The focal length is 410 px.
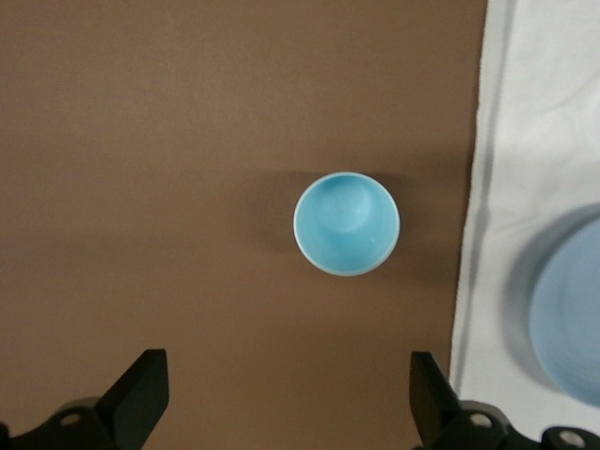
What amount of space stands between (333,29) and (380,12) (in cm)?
4.2

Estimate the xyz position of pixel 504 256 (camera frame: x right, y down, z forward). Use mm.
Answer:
(189, 29, 373)

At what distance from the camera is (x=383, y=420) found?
41.8cm

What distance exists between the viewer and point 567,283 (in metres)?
0.37

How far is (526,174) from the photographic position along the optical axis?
0.36 meters

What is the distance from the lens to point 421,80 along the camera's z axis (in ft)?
1.14

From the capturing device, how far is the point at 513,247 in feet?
1.22

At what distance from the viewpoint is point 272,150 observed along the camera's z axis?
1.211 feet

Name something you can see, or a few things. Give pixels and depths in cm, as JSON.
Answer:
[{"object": "cup", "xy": [345, 225], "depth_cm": 37.3}, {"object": "blue plate", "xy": [599, 306], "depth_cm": 37.3}]

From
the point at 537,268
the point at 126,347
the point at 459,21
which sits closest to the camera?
the point at 459,21

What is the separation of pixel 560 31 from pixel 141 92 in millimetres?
360

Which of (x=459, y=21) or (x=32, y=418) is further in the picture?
(x=32, y=418)

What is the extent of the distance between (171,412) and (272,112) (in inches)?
12.54

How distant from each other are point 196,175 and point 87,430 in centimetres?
29.3

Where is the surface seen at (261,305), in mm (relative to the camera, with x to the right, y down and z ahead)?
(-37, 77, 401)

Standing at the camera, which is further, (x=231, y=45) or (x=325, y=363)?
(x=325, y=363)

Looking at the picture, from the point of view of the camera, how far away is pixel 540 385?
1.307ft

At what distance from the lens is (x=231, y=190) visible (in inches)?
14.91
